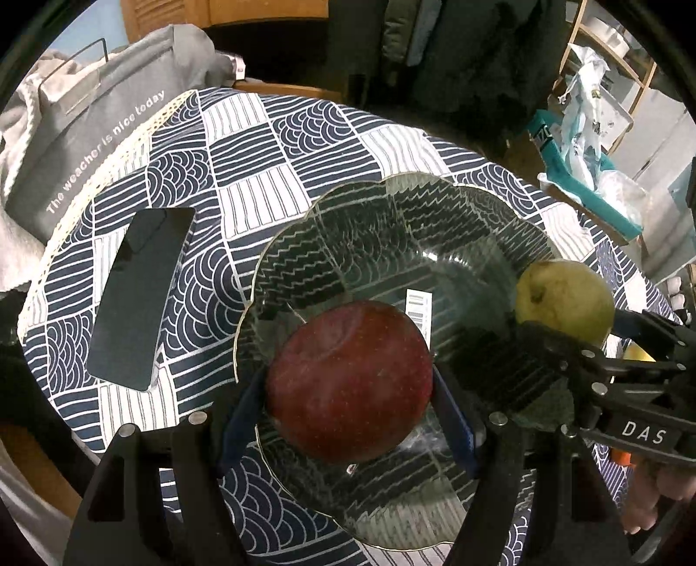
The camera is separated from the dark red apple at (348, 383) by 3 in.
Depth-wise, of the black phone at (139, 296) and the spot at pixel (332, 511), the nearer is the spot at pixel (332, 511).
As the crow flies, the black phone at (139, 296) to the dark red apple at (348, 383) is 7 in.
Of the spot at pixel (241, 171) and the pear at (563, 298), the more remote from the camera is the spot at pixel (241, 171).
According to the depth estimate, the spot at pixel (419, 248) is 8 in from the camera.
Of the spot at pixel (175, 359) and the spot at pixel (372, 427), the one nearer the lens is the spot at pixel (372, 427).
